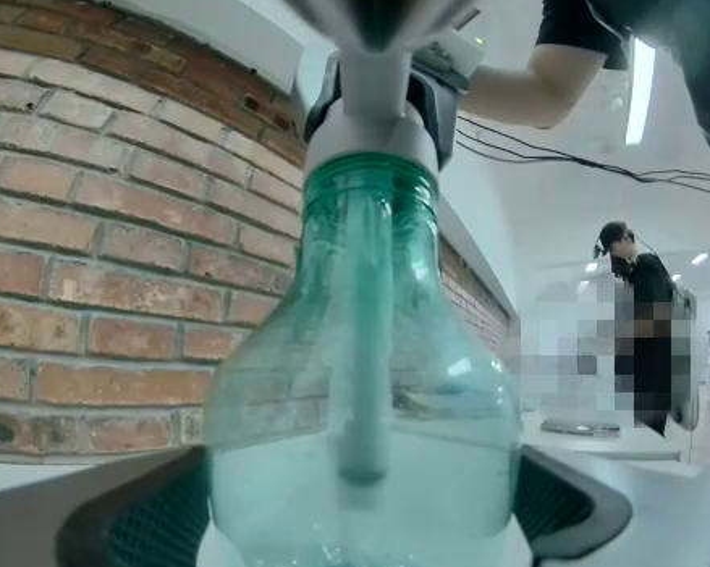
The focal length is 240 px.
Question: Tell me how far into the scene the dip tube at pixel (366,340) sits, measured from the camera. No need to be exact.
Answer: The dip tube at pixel (366,340) appears at a camera distance of 7 cm.

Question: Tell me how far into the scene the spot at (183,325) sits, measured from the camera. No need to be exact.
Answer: The spot at (183,325) appears at a camera distance of 29 cm.

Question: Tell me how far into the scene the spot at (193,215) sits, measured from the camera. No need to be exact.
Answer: The spot at (193,215) appears at a camera distance of 33 cm.

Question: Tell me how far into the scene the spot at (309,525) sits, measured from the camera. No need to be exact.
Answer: The spot at (309,525) appears at a camera distance of 5 cm.

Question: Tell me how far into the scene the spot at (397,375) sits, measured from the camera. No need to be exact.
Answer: The spot at (397,375) appears at a camera distance of 6 cm.

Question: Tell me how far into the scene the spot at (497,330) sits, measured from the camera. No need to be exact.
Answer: The spot at (497,330) appears at a camera distance of 196 cm.

